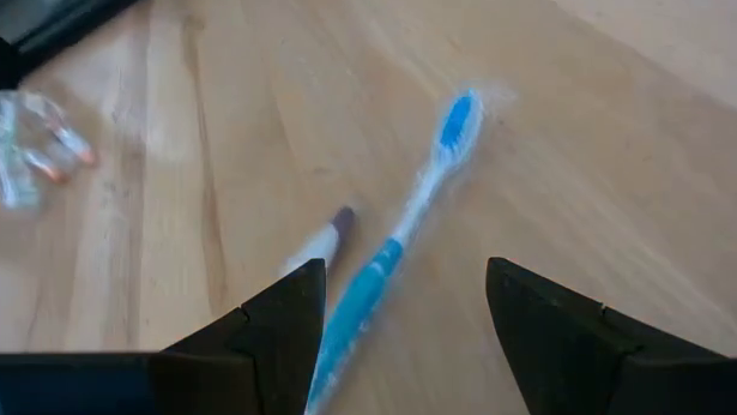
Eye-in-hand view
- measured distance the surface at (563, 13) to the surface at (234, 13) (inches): 10
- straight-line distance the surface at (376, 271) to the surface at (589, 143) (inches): 3
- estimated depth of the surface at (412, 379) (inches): 5
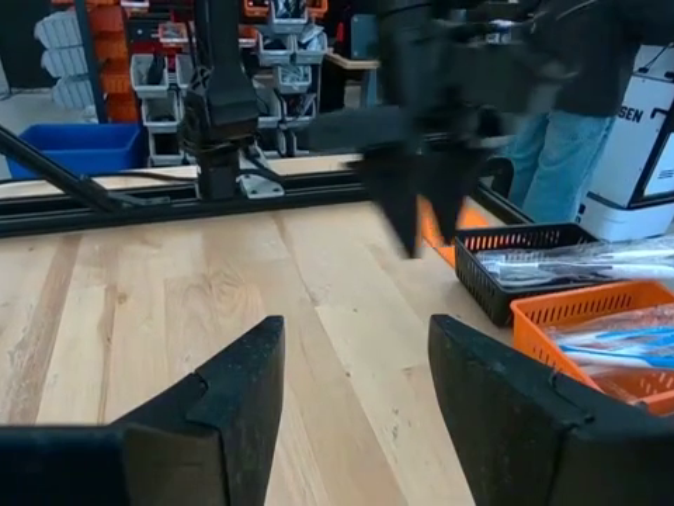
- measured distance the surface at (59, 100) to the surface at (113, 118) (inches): 11
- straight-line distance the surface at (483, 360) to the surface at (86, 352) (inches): 15
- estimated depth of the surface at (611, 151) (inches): 88
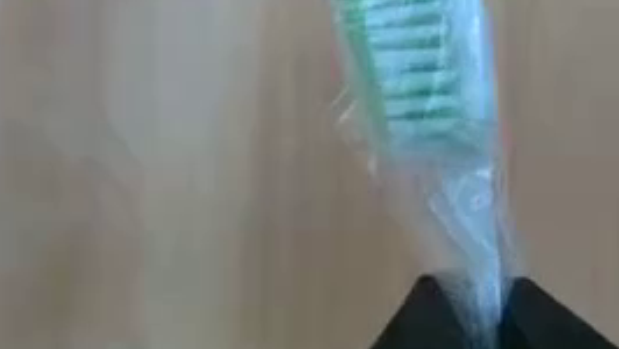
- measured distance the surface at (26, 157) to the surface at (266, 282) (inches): 2
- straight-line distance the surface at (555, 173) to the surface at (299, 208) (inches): 2
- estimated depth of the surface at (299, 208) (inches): 6
